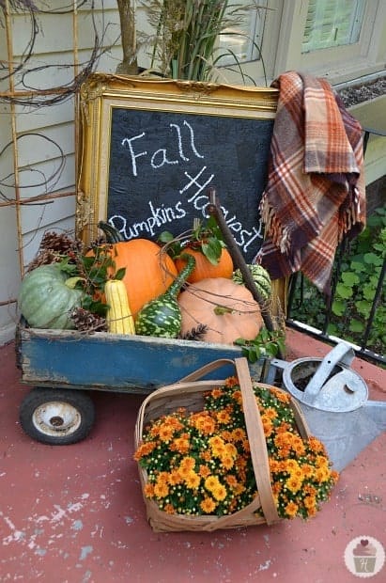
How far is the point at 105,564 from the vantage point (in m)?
1.64

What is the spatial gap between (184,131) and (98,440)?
1.28 meters

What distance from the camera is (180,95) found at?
2.15 meters

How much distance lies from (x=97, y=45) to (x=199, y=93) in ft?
1.48

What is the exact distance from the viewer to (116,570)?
1626 millimetres

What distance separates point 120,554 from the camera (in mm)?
1670

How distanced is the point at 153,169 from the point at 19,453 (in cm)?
123

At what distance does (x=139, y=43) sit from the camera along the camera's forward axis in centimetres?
220

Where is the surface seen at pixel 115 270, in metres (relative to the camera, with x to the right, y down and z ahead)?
(-0.29, -0.08, 1.97)

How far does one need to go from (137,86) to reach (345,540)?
1.80 meters

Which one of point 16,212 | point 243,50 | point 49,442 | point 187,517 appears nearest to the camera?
point 187,517

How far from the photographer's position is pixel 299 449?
1.63 m

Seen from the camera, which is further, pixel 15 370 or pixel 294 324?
pixel 294 324

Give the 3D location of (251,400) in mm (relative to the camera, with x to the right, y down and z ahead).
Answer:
(168, 313, 1557)

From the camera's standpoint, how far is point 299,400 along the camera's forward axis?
6.18ft

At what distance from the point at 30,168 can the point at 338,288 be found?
2538 mm

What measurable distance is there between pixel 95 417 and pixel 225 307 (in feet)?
2.09

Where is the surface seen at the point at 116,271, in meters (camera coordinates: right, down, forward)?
(-0.28, -0.07, 1.97)

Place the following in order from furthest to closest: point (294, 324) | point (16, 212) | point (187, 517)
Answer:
1. point (294, 324)
2. point (16, 212)
3. point (187, 517)

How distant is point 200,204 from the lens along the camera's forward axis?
2367 millimetres

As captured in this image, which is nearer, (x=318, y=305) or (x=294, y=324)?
(x=294, y=324)

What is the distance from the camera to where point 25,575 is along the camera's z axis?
1.58 m

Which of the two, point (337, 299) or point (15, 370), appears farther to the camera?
point (337, 299)
